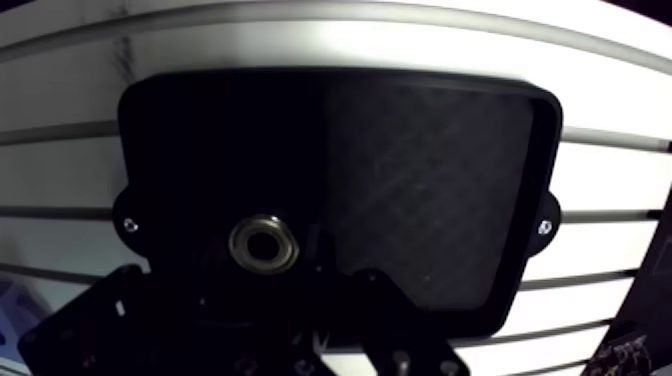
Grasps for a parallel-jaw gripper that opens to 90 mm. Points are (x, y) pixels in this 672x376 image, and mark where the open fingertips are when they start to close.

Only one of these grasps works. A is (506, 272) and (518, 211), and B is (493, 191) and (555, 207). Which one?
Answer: B

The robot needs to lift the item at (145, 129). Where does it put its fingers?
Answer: [[429, 103], [438, 49]]

